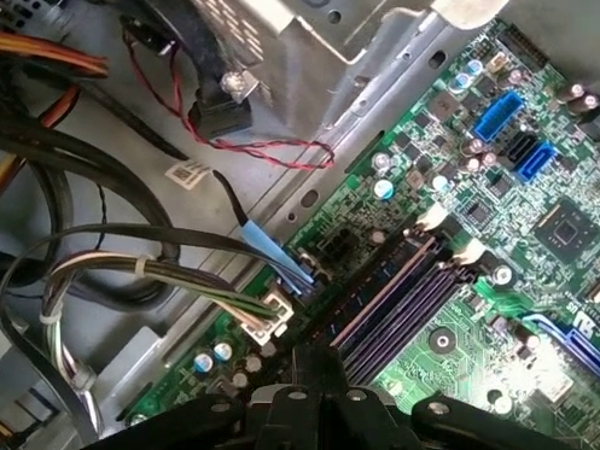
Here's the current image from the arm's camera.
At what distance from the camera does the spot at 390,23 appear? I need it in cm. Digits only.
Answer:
6.6
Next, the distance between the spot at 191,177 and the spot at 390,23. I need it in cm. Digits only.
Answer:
14.2
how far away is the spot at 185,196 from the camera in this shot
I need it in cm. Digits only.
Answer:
21.5
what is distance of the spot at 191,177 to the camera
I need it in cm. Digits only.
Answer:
19.5
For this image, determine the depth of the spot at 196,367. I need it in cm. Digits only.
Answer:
20.2
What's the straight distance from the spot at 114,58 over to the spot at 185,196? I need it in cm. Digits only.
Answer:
6.9
